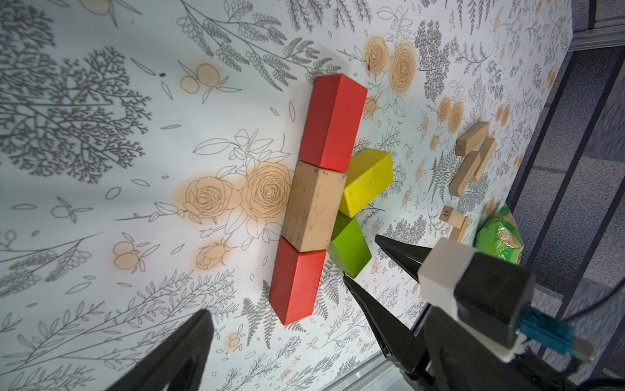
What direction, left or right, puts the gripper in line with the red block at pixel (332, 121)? right
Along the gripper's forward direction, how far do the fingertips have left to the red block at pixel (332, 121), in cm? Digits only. 8.9
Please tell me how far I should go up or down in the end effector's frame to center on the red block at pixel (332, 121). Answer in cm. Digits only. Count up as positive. 6.2
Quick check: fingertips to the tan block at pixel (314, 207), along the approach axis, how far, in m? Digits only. 0.073
